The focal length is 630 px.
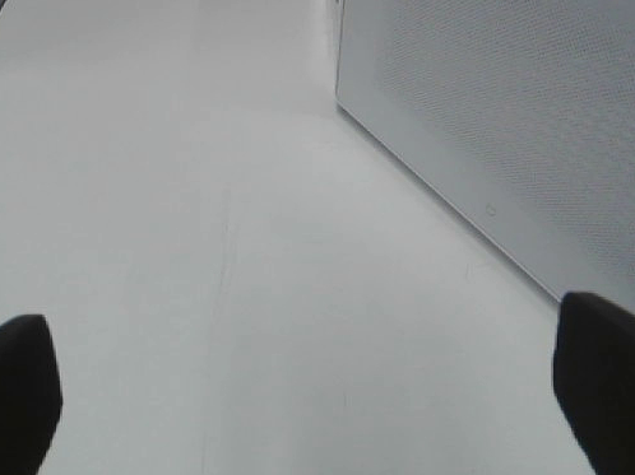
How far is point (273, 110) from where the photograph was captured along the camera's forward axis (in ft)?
1.806

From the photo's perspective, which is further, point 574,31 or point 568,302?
point 574,31

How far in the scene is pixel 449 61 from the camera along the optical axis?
41.0 centimetres

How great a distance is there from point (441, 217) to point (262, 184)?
0.142m

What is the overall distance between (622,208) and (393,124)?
0.196m

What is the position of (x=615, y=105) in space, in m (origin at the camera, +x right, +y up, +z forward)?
(0.152, 0.068, 0.322)

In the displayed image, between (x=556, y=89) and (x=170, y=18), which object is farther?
(x=170, y=18)

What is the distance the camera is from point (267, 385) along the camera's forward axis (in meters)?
0.389

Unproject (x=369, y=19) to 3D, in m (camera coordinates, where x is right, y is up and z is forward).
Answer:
(0.039, 0.162, 0.461)

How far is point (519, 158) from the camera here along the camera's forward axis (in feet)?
1.296

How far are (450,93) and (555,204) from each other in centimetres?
10.1

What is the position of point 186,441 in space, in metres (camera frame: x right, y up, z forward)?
(-0.074, -0.115, 0.367)

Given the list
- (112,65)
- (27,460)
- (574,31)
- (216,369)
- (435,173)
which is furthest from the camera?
(112,65)

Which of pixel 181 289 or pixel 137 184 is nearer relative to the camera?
pixel 181 289

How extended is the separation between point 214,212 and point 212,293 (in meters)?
0.074

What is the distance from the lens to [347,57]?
0.507 meters

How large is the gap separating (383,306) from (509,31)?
19.1cm

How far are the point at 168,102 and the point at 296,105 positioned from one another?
11.4 centimetres

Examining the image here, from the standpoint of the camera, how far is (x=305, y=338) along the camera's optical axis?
411mm

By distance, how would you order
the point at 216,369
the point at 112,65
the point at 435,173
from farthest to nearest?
1. the point at 112,65
2. the point at 435,173
3. the point at 216,369

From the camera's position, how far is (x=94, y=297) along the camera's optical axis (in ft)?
1.394

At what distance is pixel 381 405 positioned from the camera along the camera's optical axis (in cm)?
38.4

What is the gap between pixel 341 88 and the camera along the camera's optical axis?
537 mm
